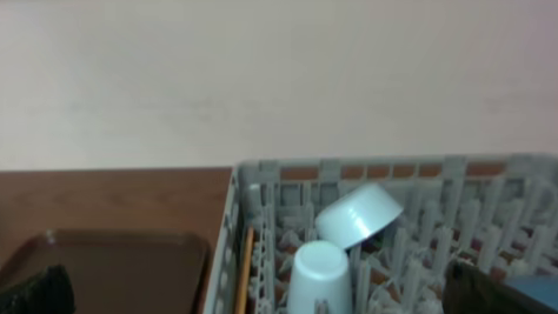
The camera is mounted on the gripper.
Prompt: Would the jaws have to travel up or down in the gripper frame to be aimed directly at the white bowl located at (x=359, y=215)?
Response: Down

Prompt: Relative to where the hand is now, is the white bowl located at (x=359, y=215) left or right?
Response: Right

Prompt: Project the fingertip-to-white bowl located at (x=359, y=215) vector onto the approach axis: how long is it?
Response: Approx. 31.5 centimetres

